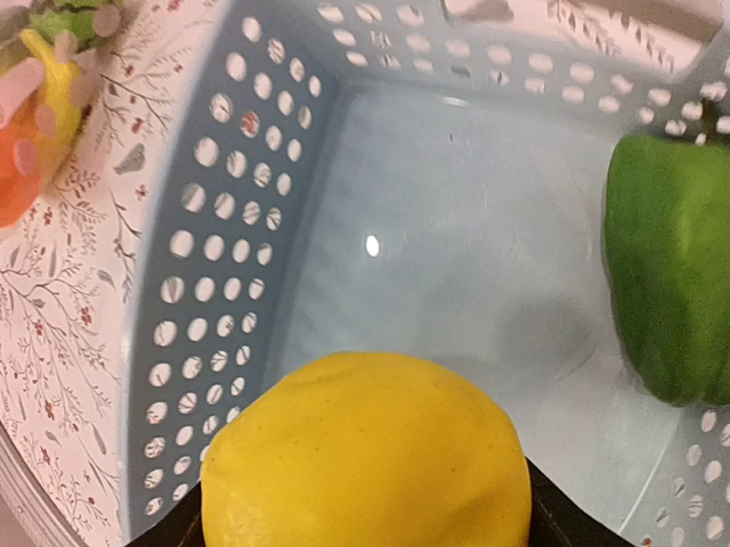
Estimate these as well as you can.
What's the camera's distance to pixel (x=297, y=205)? It's 16.8cm away.
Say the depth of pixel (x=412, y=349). Estimated at 15.8cm.
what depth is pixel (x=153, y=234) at Somewhere near 10.0cm.
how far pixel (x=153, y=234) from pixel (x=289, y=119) I'd say 7.2cm.
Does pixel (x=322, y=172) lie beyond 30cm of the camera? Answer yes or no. No.
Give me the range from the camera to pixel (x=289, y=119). The depth is 14.3cm.
